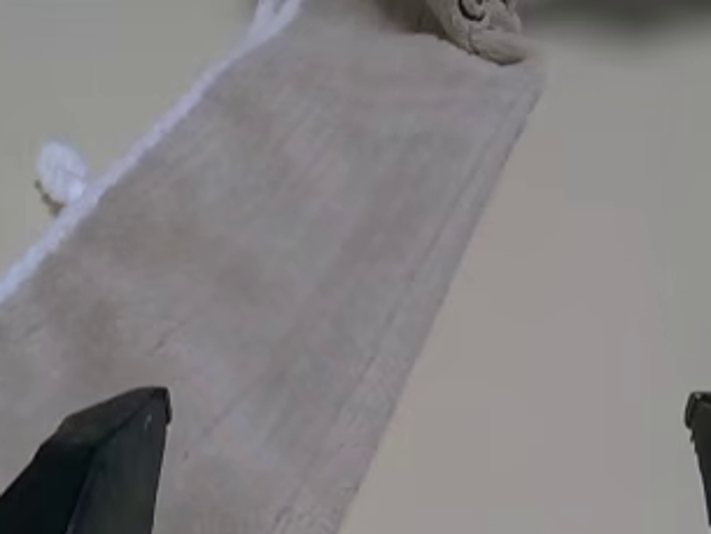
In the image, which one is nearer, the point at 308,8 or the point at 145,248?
the point at 145,248

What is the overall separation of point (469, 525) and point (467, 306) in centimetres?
7.5

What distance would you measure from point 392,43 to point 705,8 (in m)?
0.144

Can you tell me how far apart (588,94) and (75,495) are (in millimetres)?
308

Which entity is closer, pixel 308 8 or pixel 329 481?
pixel 329 481

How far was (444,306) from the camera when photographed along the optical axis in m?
0.267

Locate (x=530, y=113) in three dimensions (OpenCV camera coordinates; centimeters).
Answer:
(6.5, -5.7, 34.9)

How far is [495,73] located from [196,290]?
0.175 metres

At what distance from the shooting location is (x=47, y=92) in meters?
0.368

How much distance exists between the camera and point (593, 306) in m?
0.266

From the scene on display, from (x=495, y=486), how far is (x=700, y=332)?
0.269ft

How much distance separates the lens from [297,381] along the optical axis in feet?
0.773

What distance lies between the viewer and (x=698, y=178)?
1.032ft

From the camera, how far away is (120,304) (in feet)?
0.822

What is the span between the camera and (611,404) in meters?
0.237

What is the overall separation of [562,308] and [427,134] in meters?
0.097

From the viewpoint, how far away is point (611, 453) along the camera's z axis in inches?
8.85

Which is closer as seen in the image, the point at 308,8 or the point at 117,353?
the point at 117,353

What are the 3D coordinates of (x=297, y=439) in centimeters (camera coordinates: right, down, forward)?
(-1.4, 4.3, 22.4)

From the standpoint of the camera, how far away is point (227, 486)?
210 millimetres

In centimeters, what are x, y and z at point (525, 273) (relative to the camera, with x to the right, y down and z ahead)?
(5.1, 0.3, 27.7)
